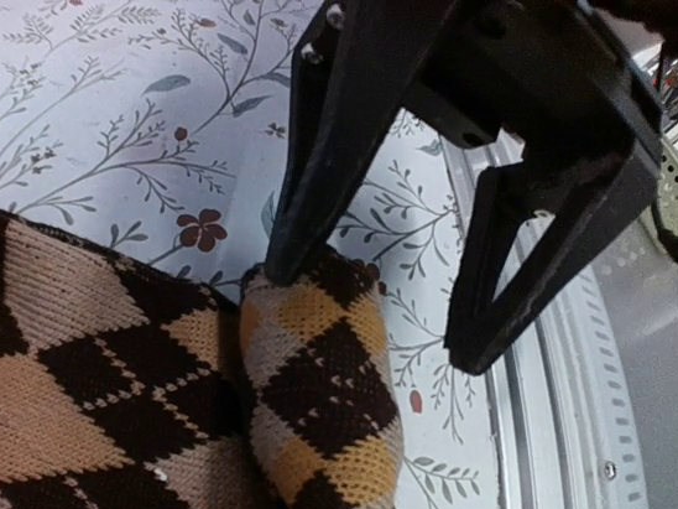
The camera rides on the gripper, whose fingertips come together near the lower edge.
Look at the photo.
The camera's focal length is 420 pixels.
Tell me the horizontal and vertical moves to align the end effector with the fabric @ (95, 424). Roughly is fine.
left 0.06 m, then up 0.02 m
